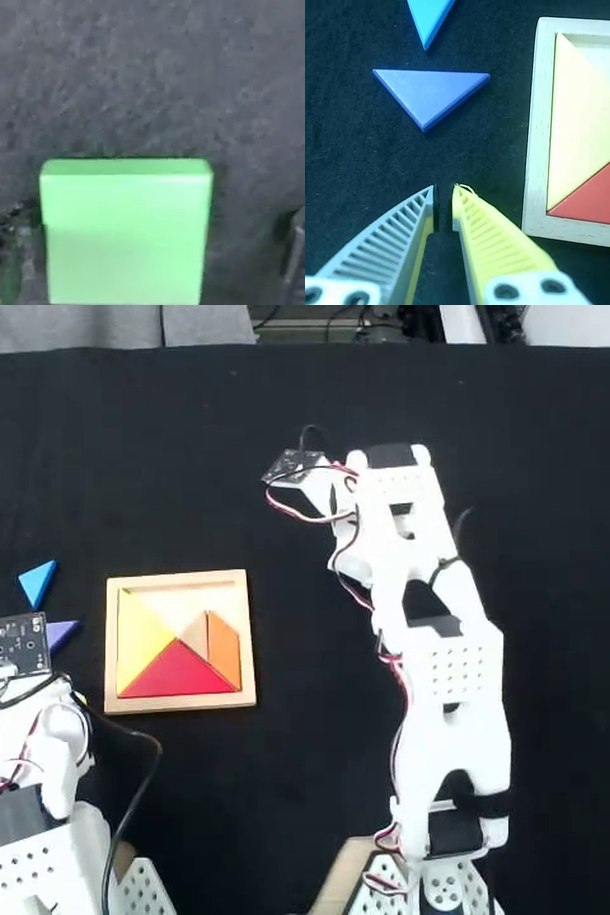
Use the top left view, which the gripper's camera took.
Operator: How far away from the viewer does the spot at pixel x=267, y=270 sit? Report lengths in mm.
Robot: 138 millimetres
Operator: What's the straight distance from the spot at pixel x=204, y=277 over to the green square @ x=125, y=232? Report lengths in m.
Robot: 0.030 metres
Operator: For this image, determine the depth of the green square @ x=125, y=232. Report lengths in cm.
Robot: 12.2 centimetres
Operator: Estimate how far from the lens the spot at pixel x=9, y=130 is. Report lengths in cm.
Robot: 11.4 centimetres
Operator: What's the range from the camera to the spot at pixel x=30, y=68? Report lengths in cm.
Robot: 10.7 centimetres
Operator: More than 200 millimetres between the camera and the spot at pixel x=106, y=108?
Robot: no
